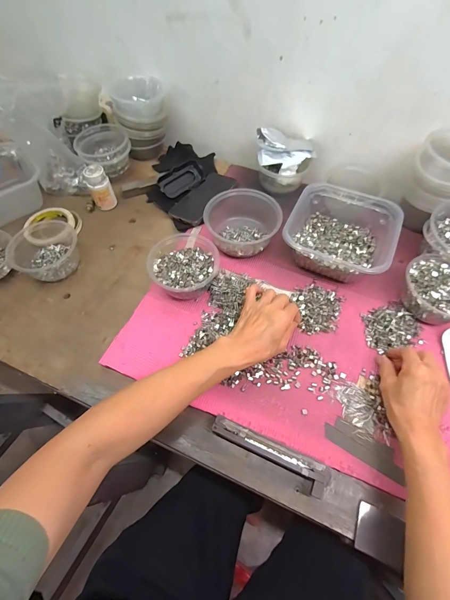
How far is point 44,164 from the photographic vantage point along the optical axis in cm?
64.8

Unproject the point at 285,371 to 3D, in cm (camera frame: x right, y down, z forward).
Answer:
(9.0, 10.6, 44.5)

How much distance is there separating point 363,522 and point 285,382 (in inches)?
7.22

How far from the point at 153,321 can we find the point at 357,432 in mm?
341

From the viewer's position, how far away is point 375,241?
545 millimetres

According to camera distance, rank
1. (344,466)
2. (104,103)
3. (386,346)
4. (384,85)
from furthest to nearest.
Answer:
(104,103), (384,85), (386,346), (344,466)

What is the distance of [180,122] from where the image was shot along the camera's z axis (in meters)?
0.697

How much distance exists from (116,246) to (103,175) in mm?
142

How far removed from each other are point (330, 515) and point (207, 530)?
263 millimetres

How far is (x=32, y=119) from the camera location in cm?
58.5

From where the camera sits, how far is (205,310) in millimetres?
502

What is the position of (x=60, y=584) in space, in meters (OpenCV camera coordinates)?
(-0.403, 0.697, 0.734)

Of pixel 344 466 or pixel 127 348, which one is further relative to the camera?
pixel 127 348

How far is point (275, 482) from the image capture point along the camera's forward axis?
0.387 m

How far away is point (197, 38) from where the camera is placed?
57.1 centimetres

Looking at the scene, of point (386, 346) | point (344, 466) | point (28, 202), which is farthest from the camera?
point (28, 202)

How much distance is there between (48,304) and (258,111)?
560mm

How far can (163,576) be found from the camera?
46.3cm

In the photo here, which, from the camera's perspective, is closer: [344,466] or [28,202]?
[344,466]

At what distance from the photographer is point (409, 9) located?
443mm

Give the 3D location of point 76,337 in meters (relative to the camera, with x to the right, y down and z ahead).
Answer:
(-0.241, 0.061, 0.489)

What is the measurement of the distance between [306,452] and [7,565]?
0.317 metres

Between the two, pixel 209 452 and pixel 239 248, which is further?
pixel 239 248
